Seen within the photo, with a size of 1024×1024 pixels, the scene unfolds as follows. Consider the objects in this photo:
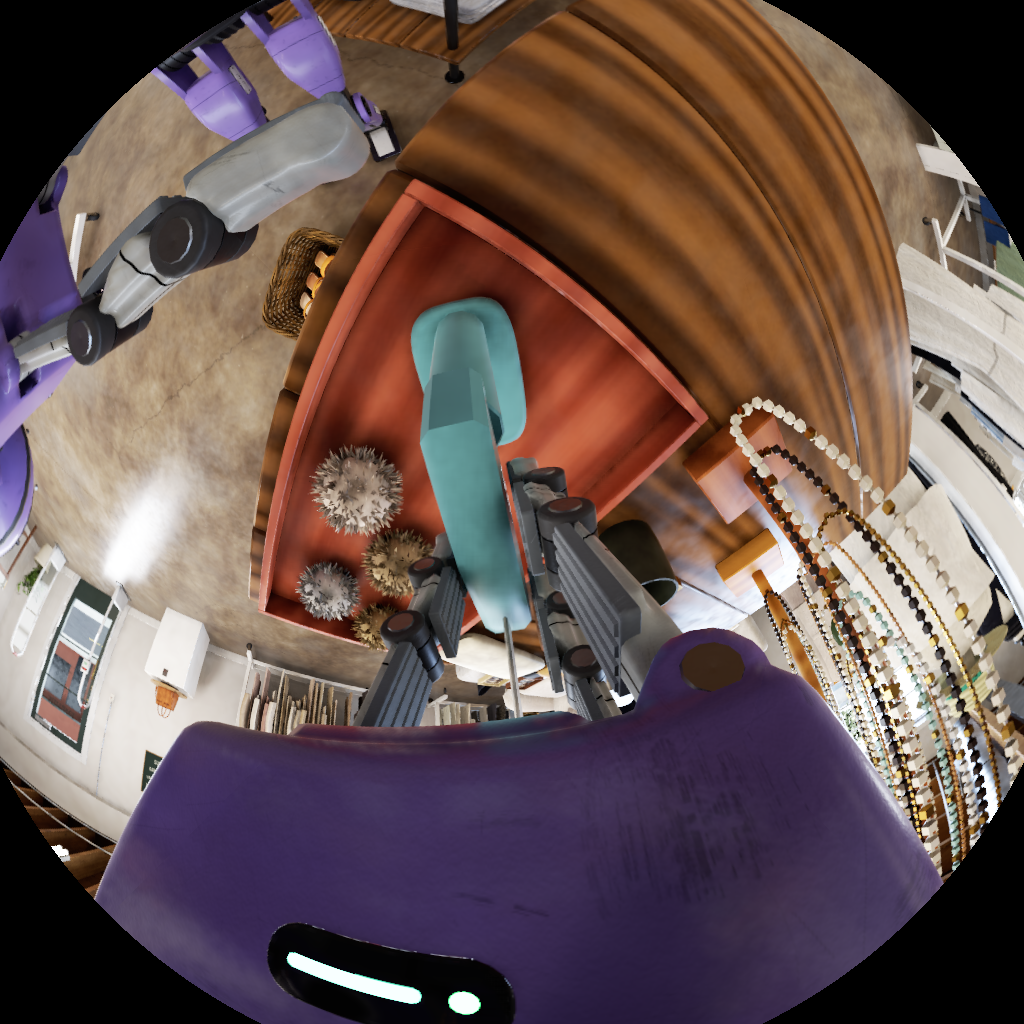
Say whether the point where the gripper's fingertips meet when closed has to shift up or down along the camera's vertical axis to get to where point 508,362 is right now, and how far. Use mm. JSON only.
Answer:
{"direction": "up", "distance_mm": 121}

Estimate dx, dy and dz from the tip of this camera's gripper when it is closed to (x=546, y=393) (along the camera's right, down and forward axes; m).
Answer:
(0.034, -0.112, 0.108)

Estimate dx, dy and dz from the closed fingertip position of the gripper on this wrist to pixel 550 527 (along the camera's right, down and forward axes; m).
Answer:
(0.017, -0.017, -0.064)

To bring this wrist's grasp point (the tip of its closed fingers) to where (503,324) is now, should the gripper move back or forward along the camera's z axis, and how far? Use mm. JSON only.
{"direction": "forward", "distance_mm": 51}

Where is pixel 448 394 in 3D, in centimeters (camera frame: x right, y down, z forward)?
(-2.1, -4.0, 11.0)

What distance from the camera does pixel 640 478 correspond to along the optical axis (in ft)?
0.926

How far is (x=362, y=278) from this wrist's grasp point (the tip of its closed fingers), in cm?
17.2

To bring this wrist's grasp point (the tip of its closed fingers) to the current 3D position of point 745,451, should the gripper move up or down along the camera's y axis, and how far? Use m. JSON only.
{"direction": "up", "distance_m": 0.054}

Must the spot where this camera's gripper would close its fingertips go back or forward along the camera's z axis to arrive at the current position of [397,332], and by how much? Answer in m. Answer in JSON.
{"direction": "forward", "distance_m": 0.060}

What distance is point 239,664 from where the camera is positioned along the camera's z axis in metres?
2.927

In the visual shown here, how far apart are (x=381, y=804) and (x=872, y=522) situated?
1.108 meters

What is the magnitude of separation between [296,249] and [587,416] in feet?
3.970

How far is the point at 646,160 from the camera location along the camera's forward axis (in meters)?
0.133

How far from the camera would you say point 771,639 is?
2.883 metres

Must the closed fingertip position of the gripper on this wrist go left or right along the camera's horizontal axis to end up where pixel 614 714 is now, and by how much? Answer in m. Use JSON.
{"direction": "right", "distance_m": 0.038}

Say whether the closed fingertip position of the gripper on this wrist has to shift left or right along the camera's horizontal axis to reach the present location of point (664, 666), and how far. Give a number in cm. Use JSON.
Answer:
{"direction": "right", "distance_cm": 2.5}

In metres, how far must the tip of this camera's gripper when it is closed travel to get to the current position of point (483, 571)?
0.024

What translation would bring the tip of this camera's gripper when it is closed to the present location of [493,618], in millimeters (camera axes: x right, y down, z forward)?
(-1, 26, 0)

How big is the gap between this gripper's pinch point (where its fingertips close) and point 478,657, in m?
0.448

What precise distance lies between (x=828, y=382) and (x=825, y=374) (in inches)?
0.63
